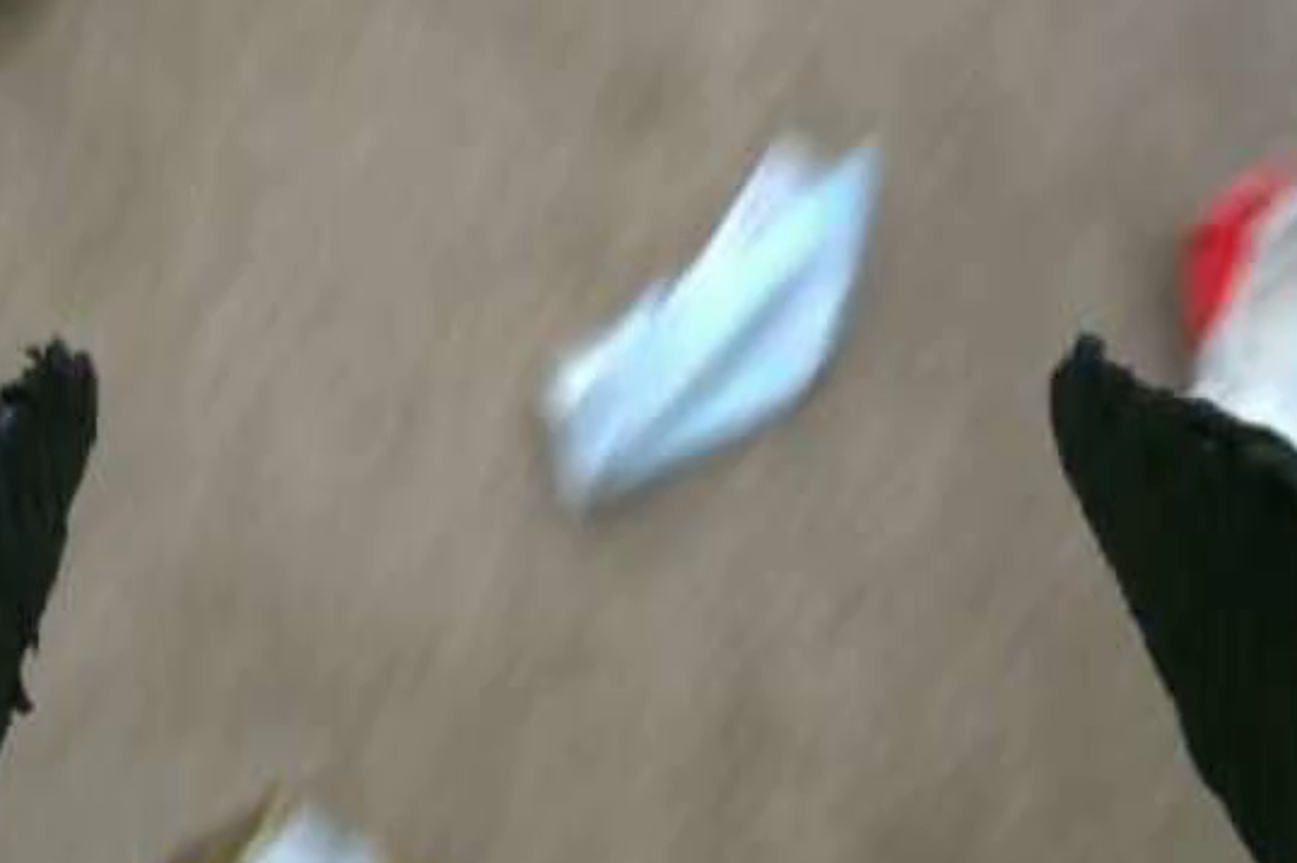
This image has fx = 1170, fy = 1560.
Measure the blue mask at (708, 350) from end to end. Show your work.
Real size ~ 17.6 cm
Opposite edges: (561, 501), (876, 179)
Size in pixels = sqrt((876 - 561)**2 + (501 - 179)**2) = 450 px
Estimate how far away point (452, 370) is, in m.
0.428
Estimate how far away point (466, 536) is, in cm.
39.8
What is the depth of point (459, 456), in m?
0.411
